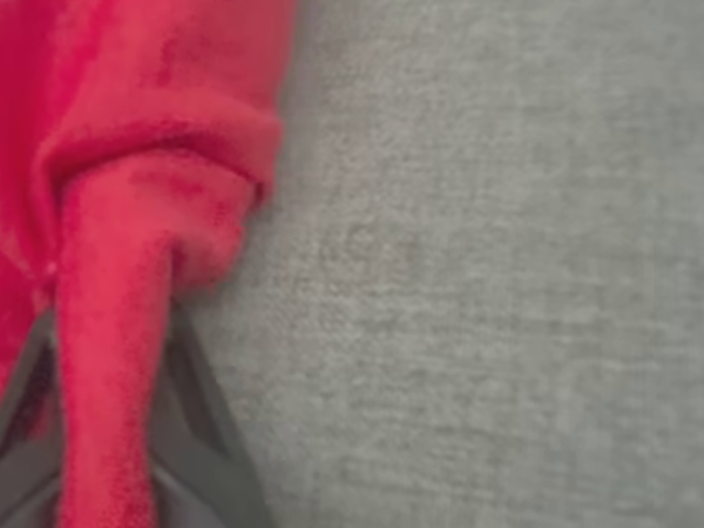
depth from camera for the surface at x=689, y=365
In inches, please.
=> Roughly 4 inches from the viewpoint.
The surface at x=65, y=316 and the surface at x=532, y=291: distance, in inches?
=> Around 2 inches, point to point.
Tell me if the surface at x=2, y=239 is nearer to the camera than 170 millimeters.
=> yep
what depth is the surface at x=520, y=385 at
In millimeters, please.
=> Depth: 92 millimeters.
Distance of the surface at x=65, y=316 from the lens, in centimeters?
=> Roughly 8 centimeters.
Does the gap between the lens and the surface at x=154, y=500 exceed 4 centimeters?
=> yep
